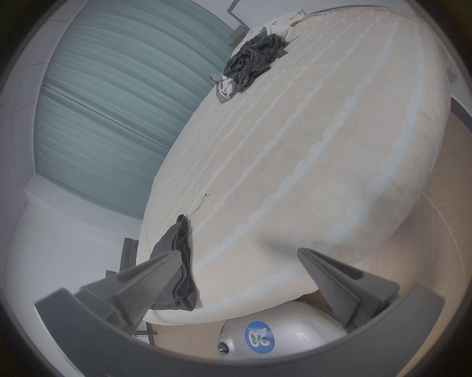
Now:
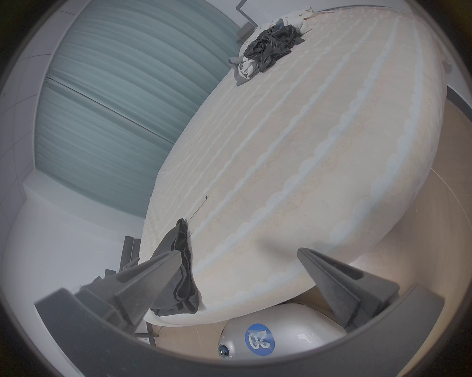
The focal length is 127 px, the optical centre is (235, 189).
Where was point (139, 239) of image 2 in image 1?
[137, 241]
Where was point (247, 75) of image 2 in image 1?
[227, 94]
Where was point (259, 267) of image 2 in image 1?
[204, 296]
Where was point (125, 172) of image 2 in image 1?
[123, 177]
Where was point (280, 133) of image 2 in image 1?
[232, 185]
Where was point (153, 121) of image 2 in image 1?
[148, 128]
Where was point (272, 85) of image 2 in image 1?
[242, 116]
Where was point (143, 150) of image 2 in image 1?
[140, 156]
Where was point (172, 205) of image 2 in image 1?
[160, 222]
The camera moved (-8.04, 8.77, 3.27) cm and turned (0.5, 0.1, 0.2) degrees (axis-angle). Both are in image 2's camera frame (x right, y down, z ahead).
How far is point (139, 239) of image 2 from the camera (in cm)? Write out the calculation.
Same point in image 1: (137, 241)
Lens distortion: too large to triangulate
Depth by eye ≈ 183.0 cm
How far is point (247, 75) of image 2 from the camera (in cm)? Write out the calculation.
Same point in image 1: (227, 94)
Lens distortion: too large to triangulate
Depth by eye ≈ 40.2 cm
